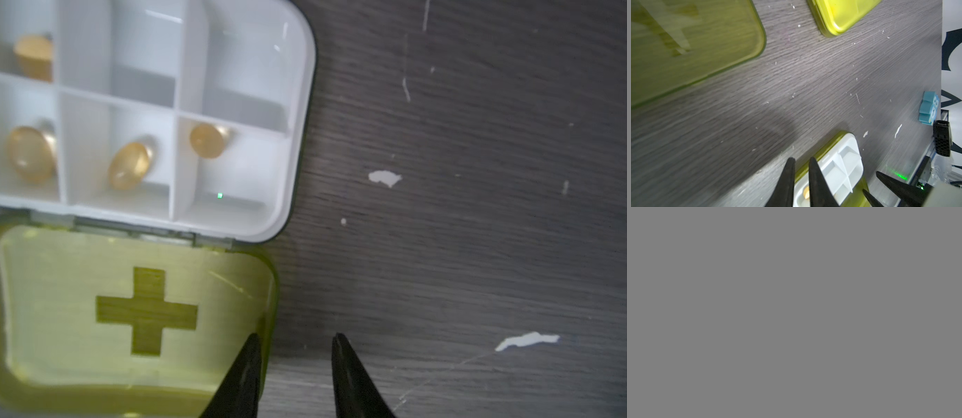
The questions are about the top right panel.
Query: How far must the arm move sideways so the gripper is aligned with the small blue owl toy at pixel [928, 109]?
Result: 30.1 centimetres to the right
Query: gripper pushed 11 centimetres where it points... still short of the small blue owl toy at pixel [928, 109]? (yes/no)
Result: yes
